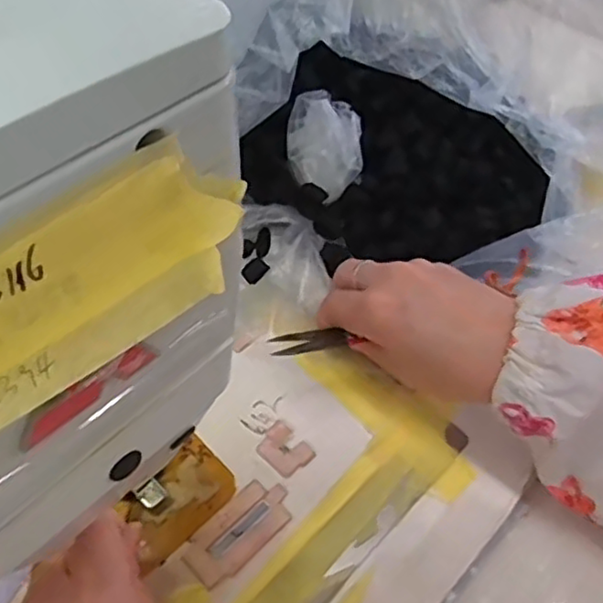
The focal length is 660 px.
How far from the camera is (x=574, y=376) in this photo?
0.889 ft

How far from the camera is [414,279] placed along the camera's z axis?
0.313 meters

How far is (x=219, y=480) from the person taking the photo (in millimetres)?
333

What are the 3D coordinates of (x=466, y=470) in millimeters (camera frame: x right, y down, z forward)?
(84, 87, 339)

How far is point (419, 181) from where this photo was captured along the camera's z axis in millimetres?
410

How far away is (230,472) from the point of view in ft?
1.106

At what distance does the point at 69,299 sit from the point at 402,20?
1.162 feet

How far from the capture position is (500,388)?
0.954 feet

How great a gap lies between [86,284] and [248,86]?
290 mm

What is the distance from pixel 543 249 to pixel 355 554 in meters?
0.196

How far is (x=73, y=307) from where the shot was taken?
130 millimetres

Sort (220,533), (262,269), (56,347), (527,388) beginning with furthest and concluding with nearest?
(262,269) → (220,533) → (527,388) → (56,347)

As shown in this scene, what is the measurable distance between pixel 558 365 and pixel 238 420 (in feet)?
0.545

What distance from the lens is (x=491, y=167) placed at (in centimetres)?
43.9

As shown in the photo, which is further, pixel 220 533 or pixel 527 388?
pixel 220 533

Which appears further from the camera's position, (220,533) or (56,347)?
(220,533)

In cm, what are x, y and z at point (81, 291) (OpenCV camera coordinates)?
(-4.3, -0.2, 13.0)

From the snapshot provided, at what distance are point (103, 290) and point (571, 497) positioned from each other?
0.259m

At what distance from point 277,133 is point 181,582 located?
0.840 feet

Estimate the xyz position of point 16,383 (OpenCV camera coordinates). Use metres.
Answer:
(-0.055, 0.016, 0.128)

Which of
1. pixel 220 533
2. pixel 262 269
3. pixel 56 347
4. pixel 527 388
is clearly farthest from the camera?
pixel 262 269

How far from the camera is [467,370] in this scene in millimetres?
300

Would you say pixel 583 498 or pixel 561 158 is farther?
pixel 561 158
